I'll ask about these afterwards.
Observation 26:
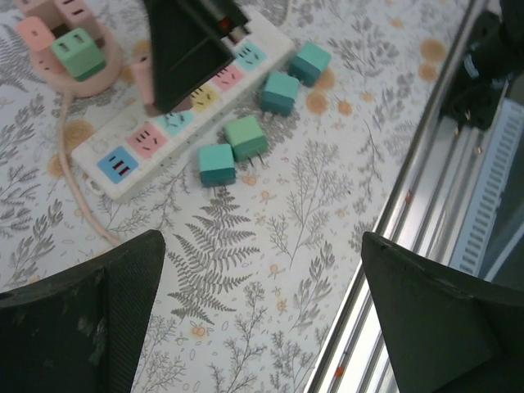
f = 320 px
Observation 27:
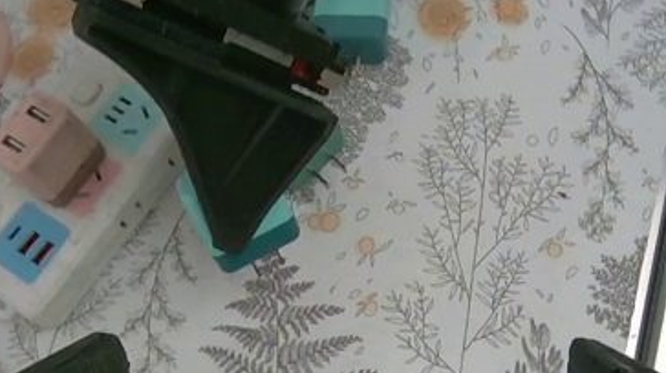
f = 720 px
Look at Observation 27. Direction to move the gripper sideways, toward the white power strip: left.
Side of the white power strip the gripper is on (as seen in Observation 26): right
